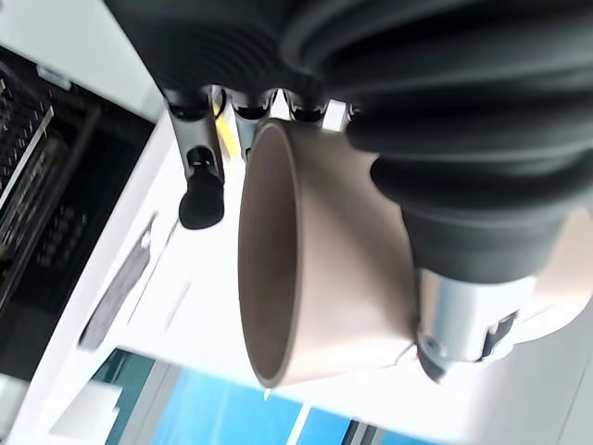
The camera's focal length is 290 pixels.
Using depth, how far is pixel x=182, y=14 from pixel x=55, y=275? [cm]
~68.0 centimetres
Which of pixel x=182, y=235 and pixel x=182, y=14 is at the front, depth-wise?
Pixel x=182, y=14
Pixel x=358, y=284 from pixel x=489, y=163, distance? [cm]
~4.5 centimetres
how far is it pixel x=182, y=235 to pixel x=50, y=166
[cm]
~56.9 centimetres
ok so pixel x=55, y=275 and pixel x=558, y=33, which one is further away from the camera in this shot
Pixel x=55, y=275
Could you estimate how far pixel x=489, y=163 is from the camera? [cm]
~4.8 centimetres
